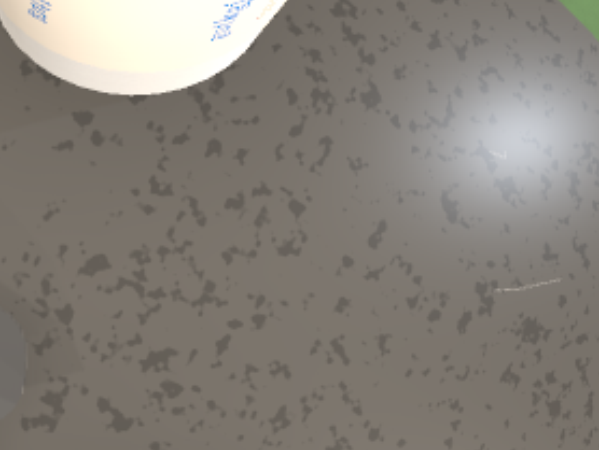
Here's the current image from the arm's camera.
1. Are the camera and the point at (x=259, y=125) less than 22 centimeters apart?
yes
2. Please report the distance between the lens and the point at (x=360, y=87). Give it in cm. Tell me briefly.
12.9 centimeters.
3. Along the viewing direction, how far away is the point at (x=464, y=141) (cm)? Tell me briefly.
About 13.8 centimeters from the camera.
